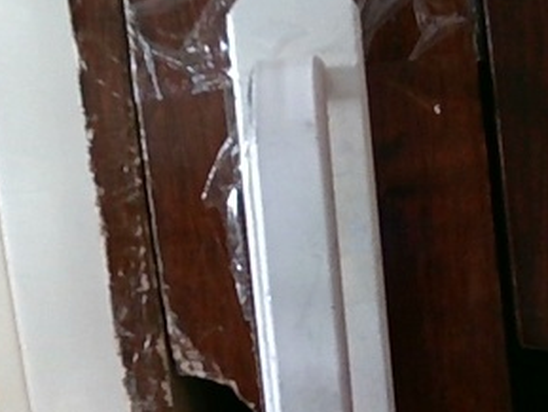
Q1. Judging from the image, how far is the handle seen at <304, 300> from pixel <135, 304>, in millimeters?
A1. 61 millimeters or so.

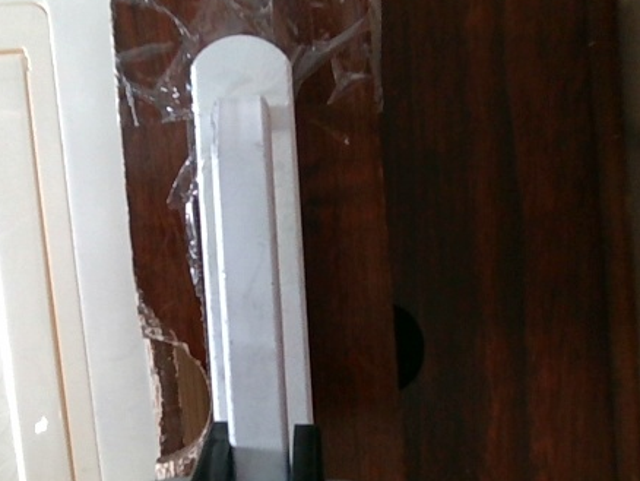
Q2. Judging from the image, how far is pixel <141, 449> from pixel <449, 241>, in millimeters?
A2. 165 millimeters or so.

